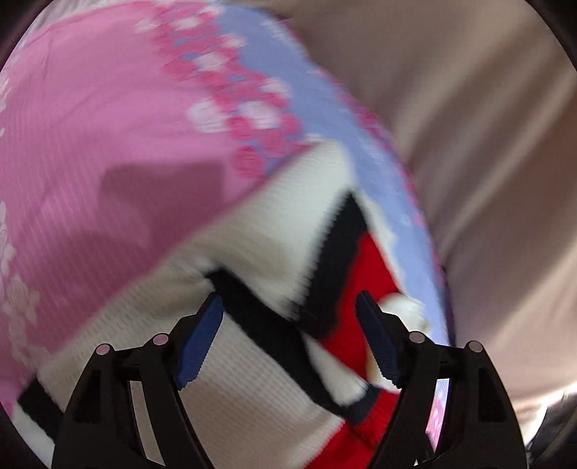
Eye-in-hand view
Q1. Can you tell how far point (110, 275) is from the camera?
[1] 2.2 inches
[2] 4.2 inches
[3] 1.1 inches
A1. [2] 4.2 inches

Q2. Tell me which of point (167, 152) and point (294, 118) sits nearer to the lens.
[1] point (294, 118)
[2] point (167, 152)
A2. [2] point (167, 152)

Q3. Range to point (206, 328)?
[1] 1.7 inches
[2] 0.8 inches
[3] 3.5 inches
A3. [3] 3.5 inches

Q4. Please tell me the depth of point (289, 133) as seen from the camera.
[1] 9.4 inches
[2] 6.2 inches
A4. [1] 9.4 inches

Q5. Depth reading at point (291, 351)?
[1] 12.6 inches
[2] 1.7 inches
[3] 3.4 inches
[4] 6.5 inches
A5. [4] 6.5 inches

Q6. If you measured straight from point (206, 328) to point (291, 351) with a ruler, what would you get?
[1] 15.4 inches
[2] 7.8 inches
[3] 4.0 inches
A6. [3] 4.0 inches

